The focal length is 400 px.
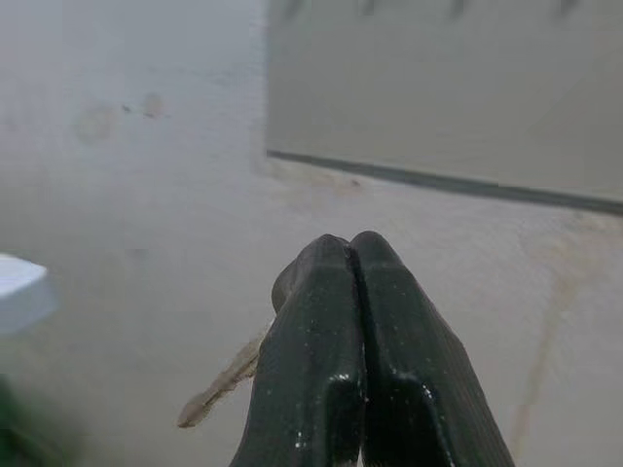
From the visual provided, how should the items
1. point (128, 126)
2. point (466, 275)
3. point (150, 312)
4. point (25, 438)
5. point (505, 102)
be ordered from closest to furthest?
1. point (505, 102)
2. point (466, 275)
3. point (128, 126)
4. point (150, 312)
5. point (25, 438)

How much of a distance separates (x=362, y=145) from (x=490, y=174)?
100 mm

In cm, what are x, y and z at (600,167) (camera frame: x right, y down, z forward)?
(18.7, -3.8, 25.2)

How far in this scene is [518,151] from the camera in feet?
0.885

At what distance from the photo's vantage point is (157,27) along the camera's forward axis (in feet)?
1.232

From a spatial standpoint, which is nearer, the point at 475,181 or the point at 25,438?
the point at 475,181

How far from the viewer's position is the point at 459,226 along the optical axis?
0.306 m

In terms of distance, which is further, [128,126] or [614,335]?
[128,126]

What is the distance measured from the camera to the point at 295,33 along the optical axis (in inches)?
12.40

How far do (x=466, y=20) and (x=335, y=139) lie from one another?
0.126 metres

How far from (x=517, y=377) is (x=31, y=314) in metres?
0.446

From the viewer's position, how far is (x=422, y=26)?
0.272 meters

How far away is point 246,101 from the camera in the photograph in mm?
357

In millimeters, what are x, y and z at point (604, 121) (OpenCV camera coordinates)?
(183, -66, 243)

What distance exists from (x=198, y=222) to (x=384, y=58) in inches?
10.18

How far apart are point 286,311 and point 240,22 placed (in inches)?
13.11

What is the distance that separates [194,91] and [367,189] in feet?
0.644

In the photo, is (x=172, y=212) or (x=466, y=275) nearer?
(x=466, y=275)

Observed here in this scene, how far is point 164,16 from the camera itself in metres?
0.367

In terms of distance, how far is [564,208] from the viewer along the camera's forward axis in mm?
270

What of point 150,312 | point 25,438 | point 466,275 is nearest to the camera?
point 466,275

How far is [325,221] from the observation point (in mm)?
360

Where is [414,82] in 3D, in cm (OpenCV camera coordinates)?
(7.4, -10.6, 28.6)
